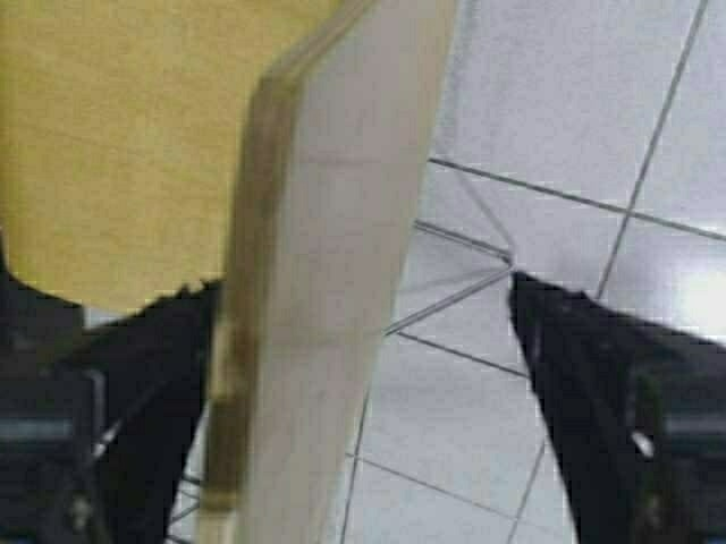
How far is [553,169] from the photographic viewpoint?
0.854 metres

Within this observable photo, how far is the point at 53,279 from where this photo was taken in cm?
69.3

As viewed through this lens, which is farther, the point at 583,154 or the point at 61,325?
the point at 61,325

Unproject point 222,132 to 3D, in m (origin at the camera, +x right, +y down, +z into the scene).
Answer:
(-0.135, -0.097, 0.573)

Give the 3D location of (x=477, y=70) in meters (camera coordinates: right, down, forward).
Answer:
(0.093, -0.209, 0.823)

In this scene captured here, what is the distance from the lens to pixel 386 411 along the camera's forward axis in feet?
3.672

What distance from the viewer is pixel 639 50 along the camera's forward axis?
0.764 m

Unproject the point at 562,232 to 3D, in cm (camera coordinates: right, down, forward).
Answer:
(20.3, -2.7, 88.7)

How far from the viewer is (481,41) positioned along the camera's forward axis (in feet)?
2.645

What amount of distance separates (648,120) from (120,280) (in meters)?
0.565

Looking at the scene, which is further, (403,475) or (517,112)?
(403,475)

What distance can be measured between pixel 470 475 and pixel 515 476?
72 millimetres

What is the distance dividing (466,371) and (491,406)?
66 mm

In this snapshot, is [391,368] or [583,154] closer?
[583,154]

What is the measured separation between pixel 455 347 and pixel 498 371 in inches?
2.67

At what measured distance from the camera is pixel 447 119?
863mm

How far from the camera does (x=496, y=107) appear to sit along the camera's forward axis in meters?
0.838

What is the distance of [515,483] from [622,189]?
1.645 ft

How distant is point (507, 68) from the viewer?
81.3 centimetres

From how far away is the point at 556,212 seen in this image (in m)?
0.877

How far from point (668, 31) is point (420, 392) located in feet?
1.960
